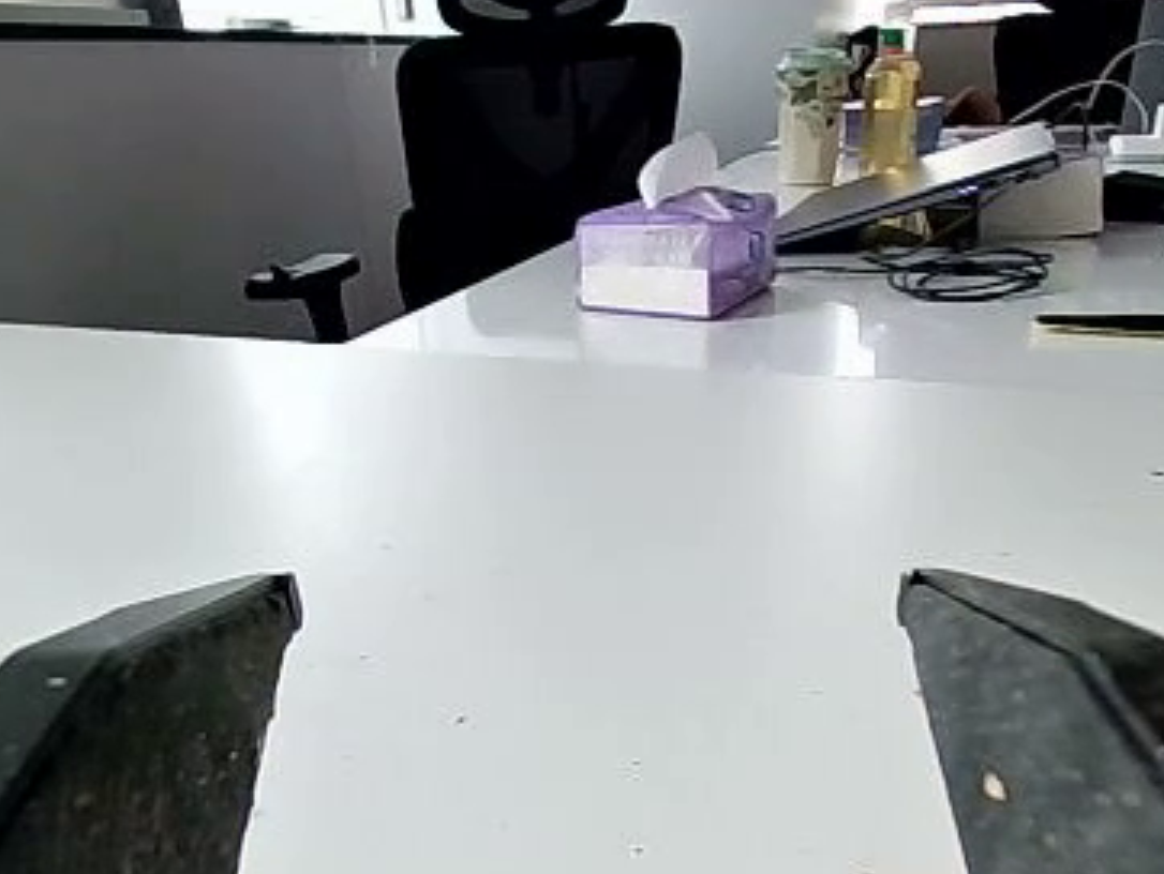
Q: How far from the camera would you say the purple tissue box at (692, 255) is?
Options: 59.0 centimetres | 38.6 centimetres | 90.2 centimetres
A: 59.0 centimetres
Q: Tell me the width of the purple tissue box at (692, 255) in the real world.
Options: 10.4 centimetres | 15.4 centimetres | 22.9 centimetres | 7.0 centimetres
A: 7.0 centimetres
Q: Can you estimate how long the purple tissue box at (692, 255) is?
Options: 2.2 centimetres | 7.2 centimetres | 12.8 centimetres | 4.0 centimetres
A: 12.8 centimetres
